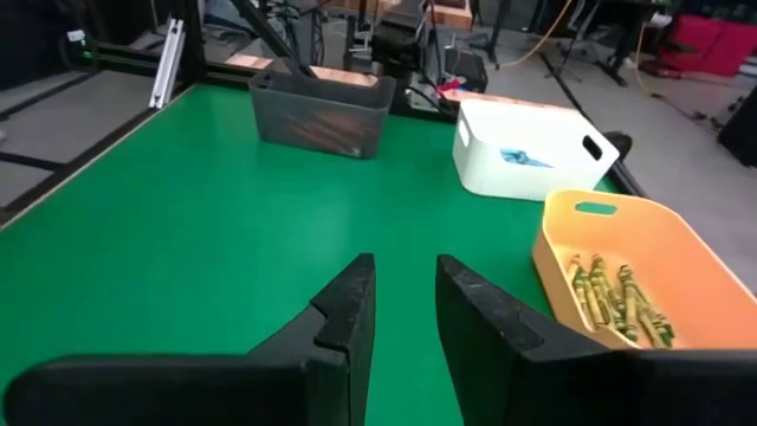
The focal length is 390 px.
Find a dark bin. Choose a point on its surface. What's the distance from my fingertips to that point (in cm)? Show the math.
Where the fingertips would meet: at (413, 275), depth ≈ 10.9 cm
Dark bin: at (319, 114), depth ≈ 51.3 cm
Forward = object depth - fingertip depth = 51.3 - 10.9 = 40.4 cm
Right of the fingertips ≈ -8.5 cm
Down from the fingertips ≈ -14.6 cm
Distance = √(forward² + right² + down²) = √(40.4² + (-8.5)² + (-14.6)²) = 43.8 cm
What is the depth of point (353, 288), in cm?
8.2
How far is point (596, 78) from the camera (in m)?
3.795
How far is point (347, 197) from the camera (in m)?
0.479
